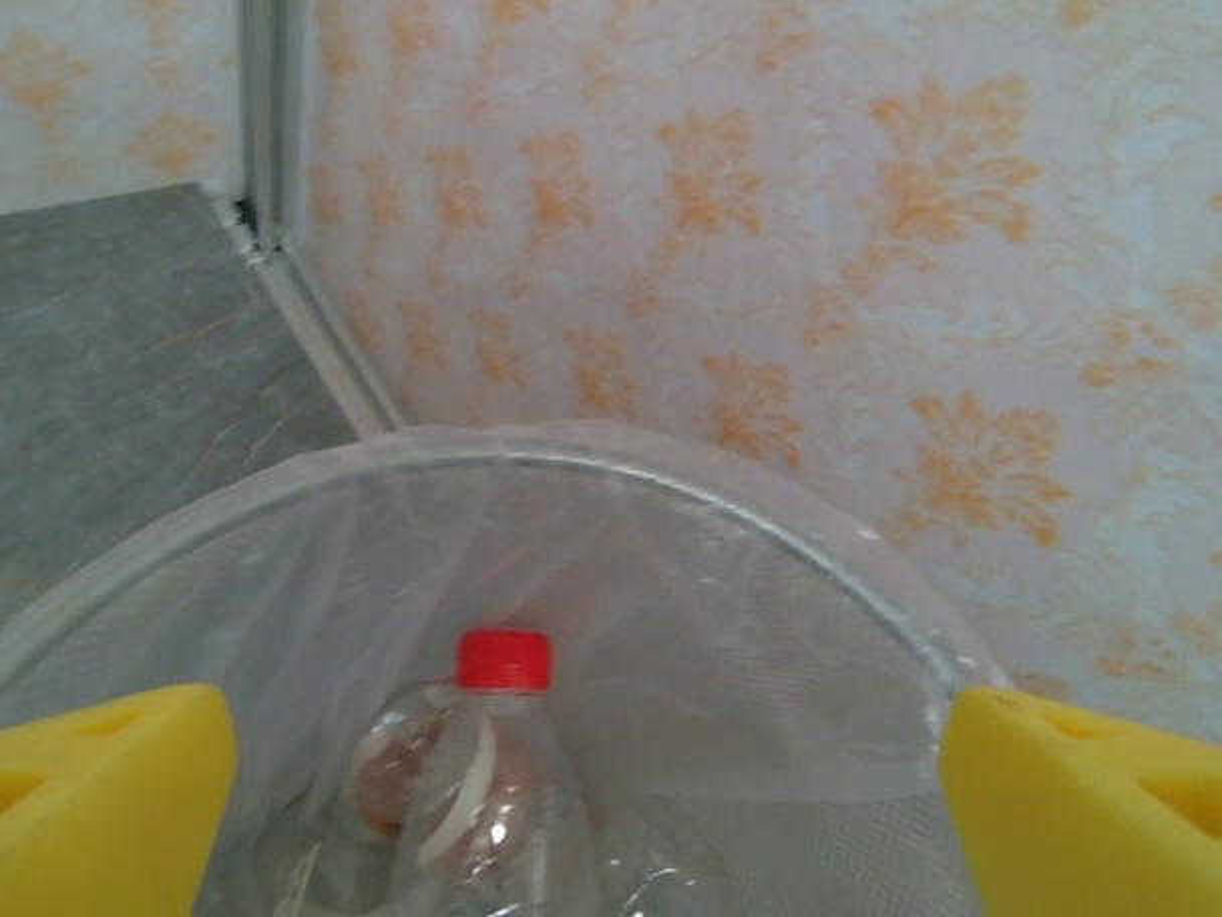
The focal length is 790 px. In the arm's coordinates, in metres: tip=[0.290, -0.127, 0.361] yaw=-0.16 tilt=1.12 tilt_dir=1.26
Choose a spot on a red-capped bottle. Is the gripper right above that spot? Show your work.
Red-capped bottle: pixel (481, 787)
Spot straight below the gripper: (408, 898)
Gap right in the image ≈ 0.019 m
Gap up in the image ≈ 0.031 m
Image right, in the arm's axes = (cos(yaw), sin(yaw)) = (cos(-0.16), sin(-0.16)) = (0.987, -0.159)
Image up, in the arm's axes = (-sin(yaw), cos(yaw)) = (0.159, 0.987)
Move = gap right * image right + gap up * image up = 0.019 * (0.987, -0.159) + 0.031 * (0.159, 0.987) = (0.024, 0.028) m
Goal = tip + move = (0.290, -0.127) + (0.024, 0.028) = (0.314, -0.099) m
Length of the move = sqrt(0.024^2 + 0.028^2) = 0.037 m
Lined up (within 0.02 m)? 0.037 >= 0.02, so no
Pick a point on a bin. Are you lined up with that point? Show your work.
Bin: pixel (740, 505)
Spot straight below the gripper: (408, 898)
Gap right in the image ≈ 0.063 m
Gap up in the image ≈ 0.080 m
Image right, in the arm's axes = (cos(yaw), sin(yaw)) = (cos(-0.16), sin(-0.16)) = (0.987, -0.159)
Image up, in the arm's axes = (-sin(yaw), cos(yaw)) = (0.159, 0.987)
Move = gap right * image right + gap up * image up = 0.063 * (0.987, -0.159) + 0.080 * (0.159, 0.987) = (0.075, 0.069) m
Goal = tip + move = (0.290, -0.127) + (0.075, 0.069) = (0.365, -0.058) m
Length of the move = sqrt(0.075^2 + 0.069^2) = 0.102 m
Lined up (within 0.02 m)? 0.102 >= 0.02, so no
